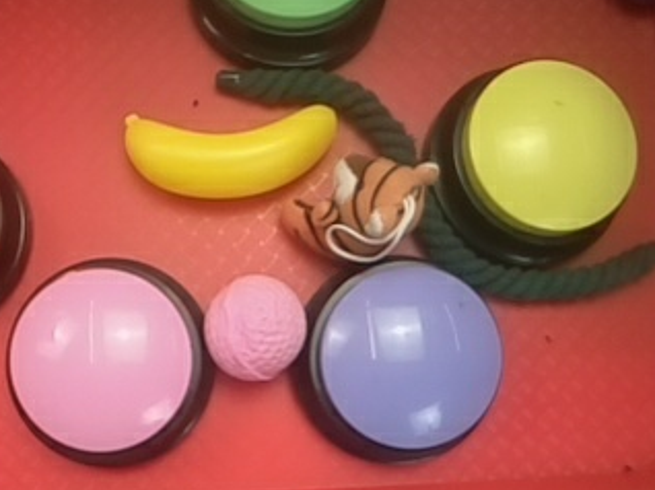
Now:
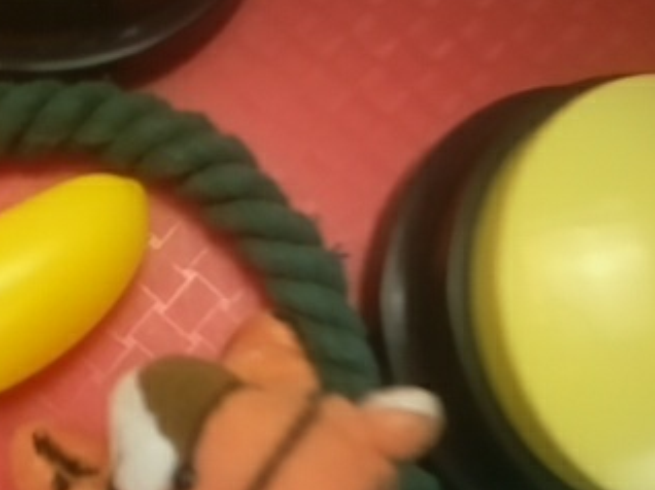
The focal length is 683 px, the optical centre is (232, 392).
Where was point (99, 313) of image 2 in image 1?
[318, 157]
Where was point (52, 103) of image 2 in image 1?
[300, 78]
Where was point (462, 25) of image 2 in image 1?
[471, 40]
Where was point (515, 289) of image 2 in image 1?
[475, 140]
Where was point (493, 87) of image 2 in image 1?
[485, 68]
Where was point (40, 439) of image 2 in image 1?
[296, 201]
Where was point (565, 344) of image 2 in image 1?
[493, 160]
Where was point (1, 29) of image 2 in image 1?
[281, 50]
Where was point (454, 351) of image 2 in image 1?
[454, 167]
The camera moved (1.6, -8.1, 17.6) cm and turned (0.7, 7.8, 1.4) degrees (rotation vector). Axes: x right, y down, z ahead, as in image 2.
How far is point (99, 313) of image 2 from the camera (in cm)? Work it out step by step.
Match in image 1: (318, 157)
Lens distortion: small
Without the rotation = (318, 157) rotated by (-0.7, -7.8, -1.4) degrees = (219, 167)
Disparity in y = 167 - 313 = -146 px
Pixels from centre = 167 - 392 = -225 px
Depth = (focal length × move down - pixels from centre × move ahead) / disparity = (683 × (-8.1) - (-225) × 17.6) / (-146) = (-5532.3 - (-3960)) / (-146) = -1572.3 / (-146) = 10.8 cm
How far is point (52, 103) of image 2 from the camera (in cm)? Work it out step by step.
Match in image 1: (300, 78)
Lens distortion: small
Without the rotation = (300, 78) rotated by (-0.7, -7.8, -1.4) degrees = (199, 89)
Disparity in x = 199 - 52 = 147 px
Pixels from centre = 199 - 232 = -33 px
Depth = (focal length × move right - pixels from centre × move ahead) / disparity = (683 × 1.6 - (-33) × 17.6) / 147 = (1092.8 - (-580.8)) / 147 = 1673.6 / 147 = 11.4 cm
